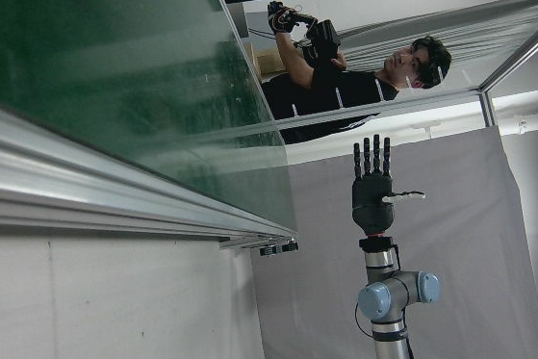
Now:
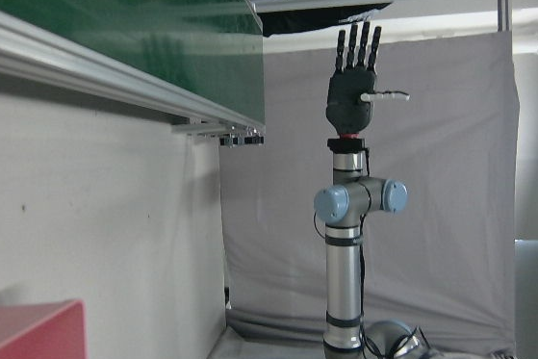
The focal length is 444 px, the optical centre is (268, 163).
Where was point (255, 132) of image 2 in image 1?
[292, 240]
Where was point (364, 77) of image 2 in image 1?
[382, 182]
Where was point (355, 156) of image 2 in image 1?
[385, 253]
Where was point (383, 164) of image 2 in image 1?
[406, 256]
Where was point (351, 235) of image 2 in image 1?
[397, 329]
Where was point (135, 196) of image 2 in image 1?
[202, 313]
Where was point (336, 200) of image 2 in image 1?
[379, 297]
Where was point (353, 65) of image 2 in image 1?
[371, 172]
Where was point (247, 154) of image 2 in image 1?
[279, 260]
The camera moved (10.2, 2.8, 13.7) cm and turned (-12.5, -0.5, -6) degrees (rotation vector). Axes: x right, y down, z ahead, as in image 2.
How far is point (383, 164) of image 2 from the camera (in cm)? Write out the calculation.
Match in image 1: (406, 256)
Lens distortion: small
Corrected for the turn = (406, 256) rotated by (12.5, 0.5, 6) degrees = (402, 172)
Shift in x = 402 - 383 = 19 px
Pixels from centre = 402 - 268 = 134 px
Depth = (focal length * move right - pixels from centre * move ahead) / shift = (444 * 10.2 - 134 * 13.7) / 19 = (4528.8 - 1835.8) / 19 = 2693 / 19 = 141.7 cm
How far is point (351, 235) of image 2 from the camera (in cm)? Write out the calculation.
Match in image 1: (397, 329)
Lens distortion: small
Corrected for the turn = (397, 329) rotated by (12.5, 0.5, 6) degrees = (382, 238)
Shift in x = 382 - 351 = 31 px
Pixels from centre = 382 - 268 = 114 px
Depth = (focal length * move right - pixels from centre * move ahead) / shift = (444 * 10.2 - 114 * 13.7) / 31 = (4528.8 - 1561.8) / 31 = 2967 / 31 = 95.7 cm
